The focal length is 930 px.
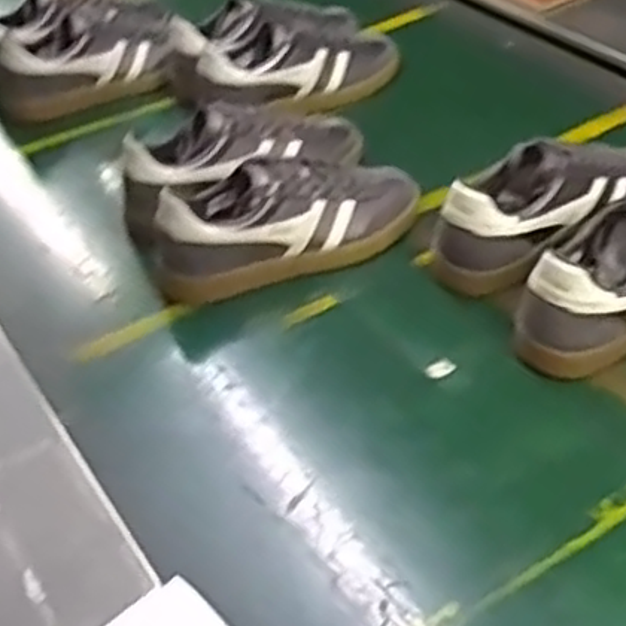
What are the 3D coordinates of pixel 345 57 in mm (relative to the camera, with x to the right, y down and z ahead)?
(37, -296, 1058)

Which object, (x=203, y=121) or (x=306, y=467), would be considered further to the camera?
(x=203, y=121)

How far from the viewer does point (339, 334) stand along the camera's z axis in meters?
0.786

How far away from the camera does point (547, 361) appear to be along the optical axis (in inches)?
29.07

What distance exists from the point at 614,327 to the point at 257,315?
0.992 feet

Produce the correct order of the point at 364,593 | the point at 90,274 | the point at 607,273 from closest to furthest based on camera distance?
1. the point at 364,593
2. the point at 607,273
3. the point at 90,274

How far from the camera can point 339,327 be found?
79.3cm

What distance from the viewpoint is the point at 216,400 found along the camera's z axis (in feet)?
2.422

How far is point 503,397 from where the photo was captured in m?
0.746

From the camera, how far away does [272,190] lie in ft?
2.617

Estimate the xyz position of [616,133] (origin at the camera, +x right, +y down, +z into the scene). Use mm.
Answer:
(330, -197, 1015)

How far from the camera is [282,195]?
0.804 meters

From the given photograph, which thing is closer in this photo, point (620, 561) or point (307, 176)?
point (620, 561)

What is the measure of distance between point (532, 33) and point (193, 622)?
892 millimetres

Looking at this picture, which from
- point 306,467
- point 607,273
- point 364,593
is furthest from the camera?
point 607,273

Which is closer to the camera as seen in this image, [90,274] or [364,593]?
[364,593]

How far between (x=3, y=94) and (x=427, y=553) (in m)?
0.733

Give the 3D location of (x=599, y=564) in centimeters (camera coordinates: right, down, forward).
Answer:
(18.4, 16.0, 62.9)

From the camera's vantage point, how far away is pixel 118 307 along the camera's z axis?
2.705ft

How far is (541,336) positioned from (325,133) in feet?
1.076

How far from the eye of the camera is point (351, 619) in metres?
0.601

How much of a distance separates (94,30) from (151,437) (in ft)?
1.812

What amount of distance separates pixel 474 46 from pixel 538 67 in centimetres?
8.8
